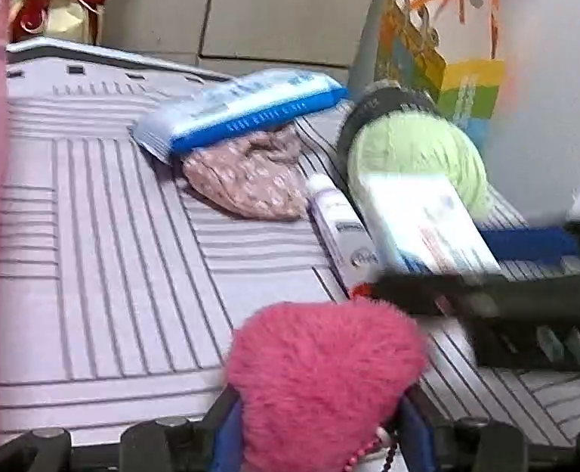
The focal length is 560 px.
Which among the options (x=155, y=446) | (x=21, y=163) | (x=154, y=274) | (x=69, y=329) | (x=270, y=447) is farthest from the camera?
(x=21, y=163)

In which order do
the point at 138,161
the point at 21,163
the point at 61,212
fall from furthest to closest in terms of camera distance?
the point at 138,161
the point at 21,163
the point at 61,212

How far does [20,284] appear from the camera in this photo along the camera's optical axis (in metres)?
0.226

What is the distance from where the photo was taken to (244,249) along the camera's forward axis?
0.949ft

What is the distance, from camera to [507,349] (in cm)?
13.5

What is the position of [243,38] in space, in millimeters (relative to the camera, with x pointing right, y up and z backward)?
(-94, 388, -1065)

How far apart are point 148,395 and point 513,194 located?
71.1 cm

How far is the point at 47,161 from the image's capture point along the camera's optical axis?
12.34 inches

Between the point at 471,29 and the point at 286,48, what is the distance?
1.485 feet

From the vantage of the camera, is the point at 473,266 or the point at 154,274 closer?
the point at 473,266

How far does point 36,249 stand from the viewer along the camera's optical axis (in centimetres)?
24.8

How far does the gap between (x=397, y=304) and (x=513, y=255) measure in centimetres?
7.2

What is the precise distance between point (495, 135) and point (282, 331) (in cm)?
76.1

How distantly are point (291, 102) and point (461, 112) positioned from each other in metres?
0.527

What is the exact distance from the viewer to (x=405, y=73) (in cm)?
83.7

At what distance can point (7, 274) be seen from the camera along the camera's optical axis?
0.228 meters

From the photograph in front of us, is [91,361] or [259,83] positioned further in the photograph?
[259,83]

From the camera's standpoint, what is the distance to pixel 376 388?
137 millimetres

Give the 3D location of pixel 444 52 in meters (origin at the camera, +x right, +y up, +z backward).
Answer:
(0.208, 0.252, -0.723)

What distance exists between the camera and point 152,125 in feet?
1.098

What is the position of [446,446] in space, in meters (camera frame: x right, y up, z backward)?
(0.032, -0.043, -0.106)

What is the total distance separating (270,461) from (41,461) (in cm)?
6.5

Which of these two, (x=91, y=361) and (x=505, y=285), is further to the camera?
(x=91, y=361)
